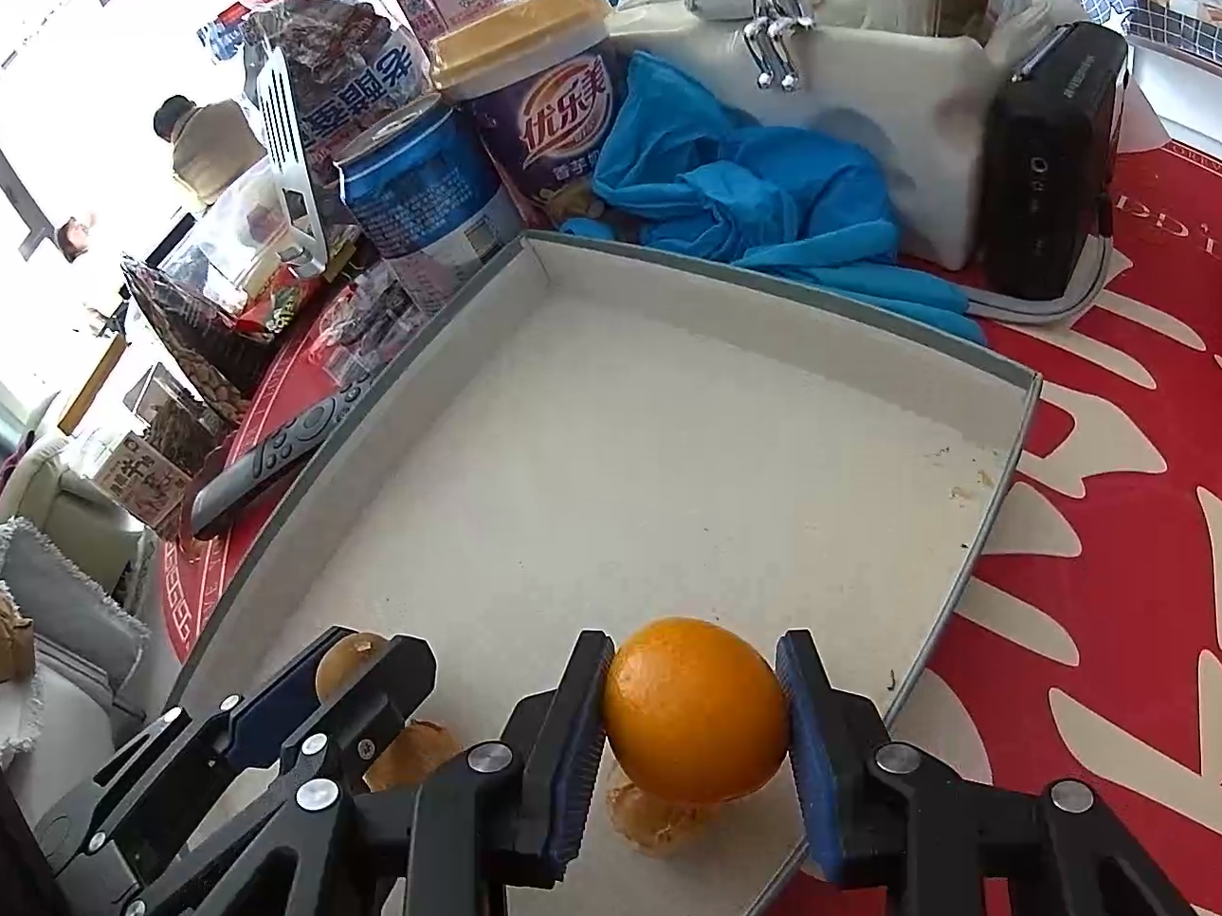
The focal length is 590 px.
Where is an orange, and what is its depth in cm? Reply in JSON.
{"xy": [695, 708], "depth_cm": 9.3}
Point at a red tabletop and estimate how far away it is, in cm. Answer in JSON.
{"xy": [1117, 514], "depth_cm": 14.4}
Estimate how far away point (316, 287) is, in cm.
33.8
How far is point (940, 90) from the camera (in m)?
0.142
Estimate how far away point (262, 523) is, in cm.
24.7
